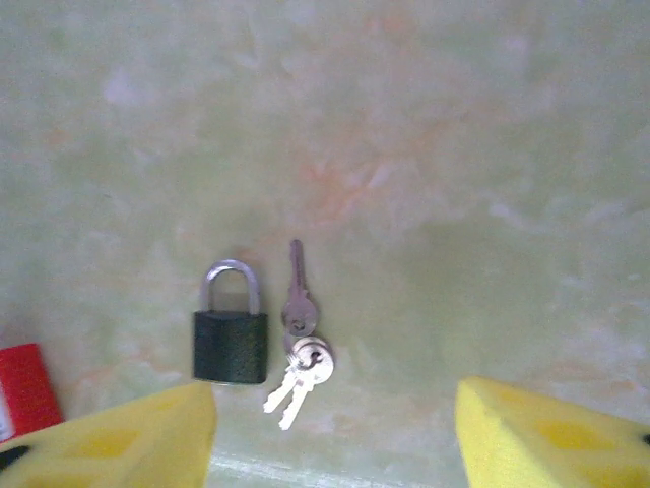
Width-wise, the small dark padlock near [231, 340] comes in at 31 mm.
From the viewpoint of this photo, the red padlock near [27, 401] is 181 mm away.
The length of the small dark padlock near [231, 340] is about 51 mm.
